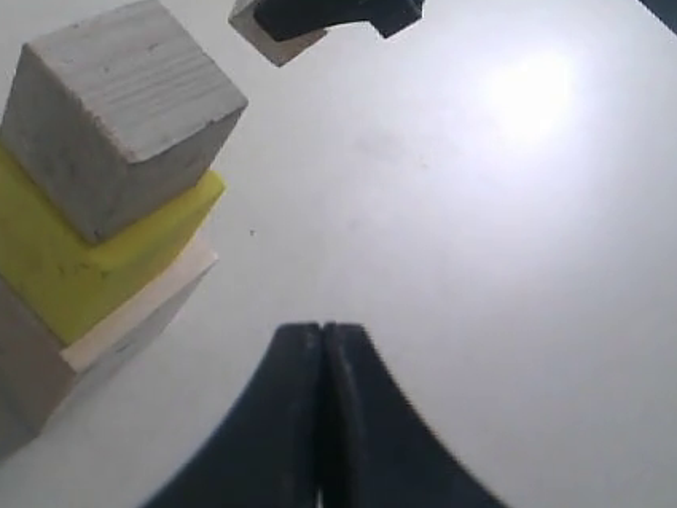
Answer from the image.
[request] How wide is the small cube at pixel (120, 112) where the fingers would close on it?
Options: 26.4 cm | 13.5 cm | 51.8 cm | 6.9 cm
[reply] 6.9 cm
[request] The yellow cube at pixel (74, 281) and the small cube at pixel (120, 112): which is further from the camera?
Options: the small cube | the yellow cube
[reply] the yellow cube
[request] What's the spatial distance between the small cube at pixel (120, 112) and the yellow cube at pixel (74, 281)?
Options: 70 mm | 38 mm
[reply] 70 mm
